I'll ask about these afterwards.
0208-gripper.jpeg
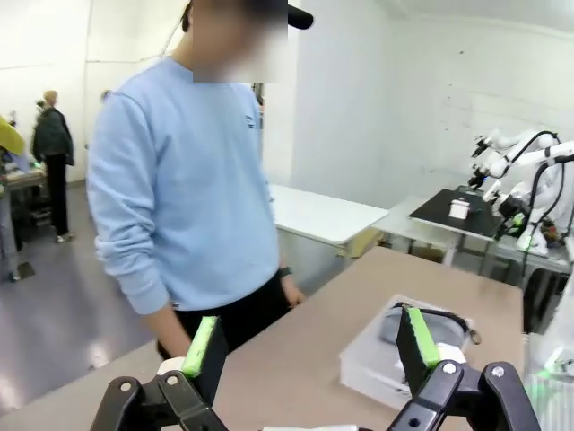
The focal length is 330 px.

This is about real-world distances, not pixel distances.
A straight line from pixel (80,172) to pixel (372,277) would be 4.73 m long.
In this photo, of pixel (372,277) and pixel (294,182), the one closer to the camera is pixel (372,277).
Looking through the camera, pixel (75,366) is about 1.46 m away.
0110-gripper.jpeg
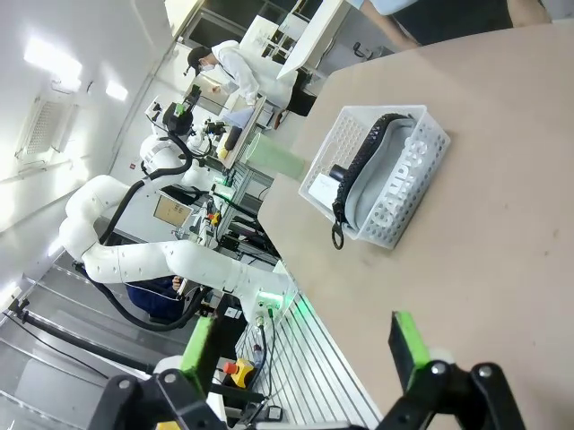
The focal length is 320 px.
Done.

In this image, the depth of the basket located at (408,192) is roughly 0.44 m.
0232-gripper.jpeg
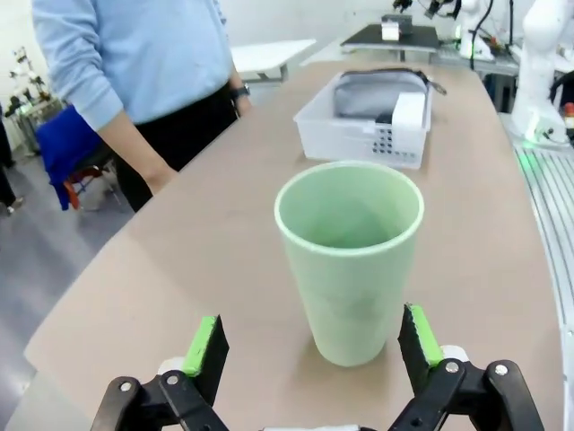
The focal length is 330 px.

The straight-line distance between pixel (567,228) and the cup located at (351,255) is 0.64 m.
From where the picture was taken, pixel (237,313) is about 0.33 m away.
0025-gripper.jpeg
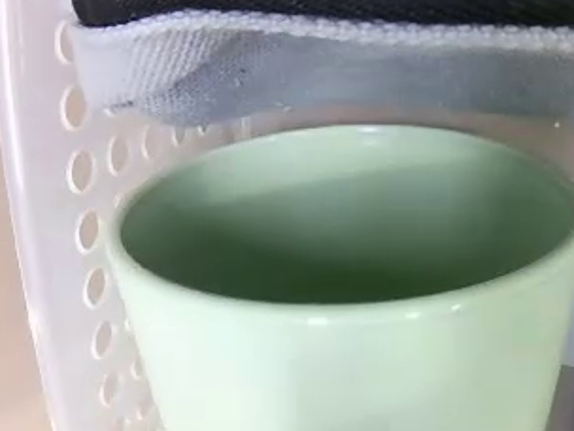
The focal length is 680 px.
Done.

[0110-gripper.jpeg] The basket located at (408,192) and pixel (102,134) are 4.60 m apart.
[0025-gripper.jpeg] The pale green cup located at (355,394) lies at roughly 0.09 m from the camera.
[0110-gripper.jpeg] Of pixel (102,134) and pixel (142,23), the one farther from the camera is pixel (102,134).
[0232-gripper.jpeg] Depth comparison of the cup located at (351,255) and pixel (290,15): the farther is pixel (290,15).
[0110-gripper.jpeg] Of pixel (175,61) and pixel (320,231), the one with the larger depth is pixel (175,61).
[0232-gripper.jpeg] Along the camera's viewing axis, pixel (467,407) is 0.09 m out.
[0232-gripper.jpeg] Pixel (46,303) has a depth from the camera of 1.50 m.
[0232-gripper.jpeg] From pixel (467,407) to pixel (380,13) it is 3.20 m.
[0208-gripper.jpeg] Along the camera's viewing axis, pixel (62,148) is 2.54 m out.
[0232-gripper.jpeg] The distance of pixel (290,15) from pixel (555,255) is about 3.09 m.
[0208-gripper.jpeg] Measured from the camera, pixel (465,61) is 2.44 m away.
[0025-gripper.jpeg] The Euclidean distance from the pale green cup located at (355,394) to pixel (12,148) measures 0.07 m.
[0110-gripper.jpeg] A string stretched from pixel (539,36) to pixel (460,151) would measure 0.23 m.
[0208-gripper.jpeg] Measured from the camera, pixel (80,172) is 4.16 m away.
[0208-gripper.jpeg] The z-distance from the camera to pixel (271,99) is 2.01 m.
